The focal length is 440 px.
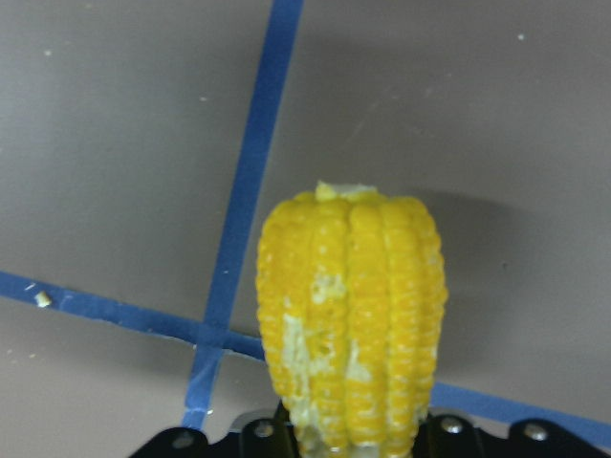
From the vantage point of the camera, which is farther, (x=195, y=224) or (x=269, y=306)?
(x=195, y=224)

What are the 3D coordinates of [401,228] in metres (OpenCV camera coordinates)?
(0.024, 0.000, 0.112)

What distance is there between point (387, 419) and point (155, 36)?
143 mm

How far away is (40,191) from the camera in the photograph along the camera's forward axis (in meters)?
0.166

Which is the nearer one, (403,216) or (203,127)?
(403,216)

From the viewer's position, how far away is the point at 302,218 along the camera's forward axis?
114 millimetres

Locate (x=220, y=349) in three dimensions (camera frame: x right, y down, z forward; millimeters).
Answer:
(-33, 47, 173)

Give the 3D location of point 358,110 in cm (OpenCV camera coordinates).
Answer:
(1.9, -4.2, 15.6)

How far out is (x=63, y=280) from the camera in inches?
6.74

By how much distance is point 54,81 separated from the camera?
0.520ft

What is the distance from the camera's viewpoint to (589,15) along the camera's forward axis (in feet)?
0.485

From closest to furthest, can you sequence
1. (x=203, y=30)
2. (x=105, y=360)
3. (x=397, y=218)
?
(x=397, y=218) < (x=203, y=30) < (x=105, y=360)

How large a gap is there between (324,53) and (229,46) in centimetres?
3.3

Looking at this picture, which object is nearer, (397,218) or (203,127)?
(397,218)

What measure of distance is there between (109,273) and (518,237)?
15.4cm

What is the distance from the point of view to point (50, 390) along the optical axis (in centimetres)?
17.9

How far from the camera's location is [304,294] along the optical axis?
110mm

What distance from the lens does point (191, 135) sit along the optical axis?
16.0 cm

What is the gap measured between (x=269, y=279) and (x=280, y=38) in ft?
0.284

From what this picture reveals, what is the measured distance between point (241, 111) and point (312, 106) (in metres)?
0.025

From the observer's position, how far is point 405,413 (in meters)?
0.114

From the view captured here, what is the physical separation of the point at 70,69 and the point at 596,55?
183mm

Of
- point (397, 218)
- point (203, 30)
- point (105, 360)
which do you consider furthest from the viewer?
point (105, 360)
